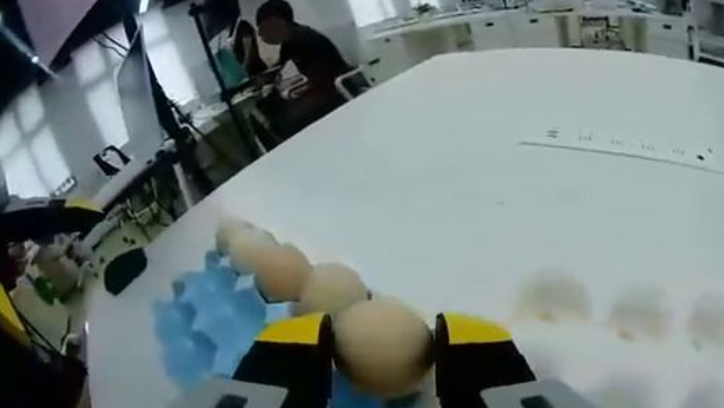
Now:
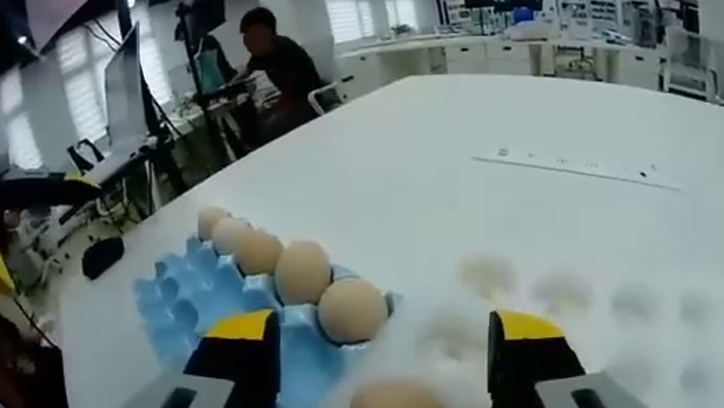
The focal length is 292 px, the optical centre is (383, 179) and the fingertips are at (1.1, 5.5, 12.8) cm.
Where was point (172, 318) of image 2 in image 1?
[190, 347]
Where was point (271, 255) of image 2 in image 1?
[295, 275]
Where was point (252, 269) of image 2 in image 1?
[273, 293]
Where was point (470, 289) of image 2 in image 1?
[531, 311]
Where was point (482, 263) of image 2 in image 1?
[544, 279]
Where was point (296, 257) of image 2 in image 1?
[324, 279]
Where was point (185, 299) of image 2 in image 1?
[201, 329]
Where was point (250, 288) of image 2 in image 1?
[272, 318]
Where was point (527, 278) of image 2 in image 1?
[597, 295]
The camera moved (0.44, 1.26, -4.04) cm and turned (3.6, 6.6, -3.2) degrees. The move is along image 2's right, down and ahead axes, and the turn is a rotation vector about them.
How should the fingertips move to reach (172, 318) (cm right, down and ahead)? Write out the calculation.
Match in image 1: (190, 347)
Lens distortion: too large to triangulate
Estimated depth ≈ 16.6 cm
Right of the camera ≈ -16.7 cm
Down from the camera ≈ 11.0 cm
Offset = (right, down, depth) - fingertips = (-16.7, 11.0, 16.6) - (1.1, 5.5, 12.8) = (-17.8, 5.5, 3.8) cm
Between the fingers? no
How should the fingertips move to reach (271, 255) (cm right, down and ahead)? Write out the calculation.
Match in image 1: (295, 275)
Lens distortion: small
With the camera's turn undone = (295, 275) rotated by (-3.6, -6.6, 3.2) degrees = (248, 294)
Disparity in y = 294 - 255 = 39 px
Pixels from centre = 294 - 179 = 115 px
Depth = (focal length * move down - pixels from centre * move ahead) / disparity = (292 * 1.26 - 115 * (-4.04)) / 39 = (367.92 - (-464.6)) / 39 = 832.52 / 39 = 21.3 cm
Right of the camera ≈ -8.9 cm
Down from the camera ≈ 6.0 cm
Offset = (right, down, depth) - fingertips = (-8.9, 6.0, 21.3) - (1.1, 5.5, 12.8) = (-10.0, 0.5, 8.5) cm
Between the fingers? no
